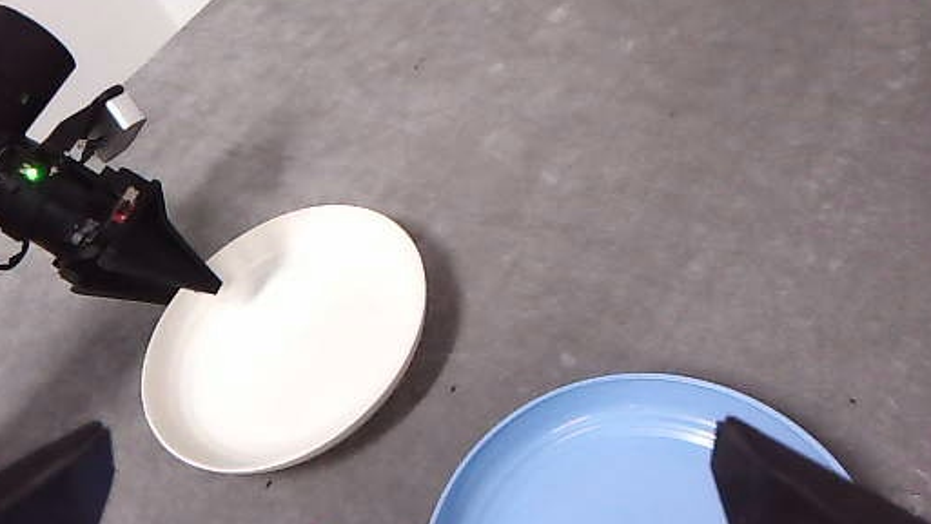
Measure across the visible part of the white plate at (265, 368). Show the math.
Physical span ≈ 19.7 cm
Edge pixels: (174, 452), (400, 227)
Apparent span = √((400 - 174)² + (452 - 227)²) = 319 px
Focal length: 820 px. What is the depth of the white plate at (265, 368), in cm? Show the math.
Distance = focal length · physical span / apparent span = 820 · 19.7 / 319 = 50.6 cm
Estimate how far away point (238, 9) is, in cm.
86.8
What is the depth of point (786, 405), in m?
0.399
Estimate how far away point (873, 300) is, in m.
0.416
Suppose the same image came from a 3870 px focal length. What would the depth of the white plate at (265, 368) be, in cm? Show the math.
Distance = focal length · physical span / apparent span = 3870 · 19.7 / 319 = 239.0 cm
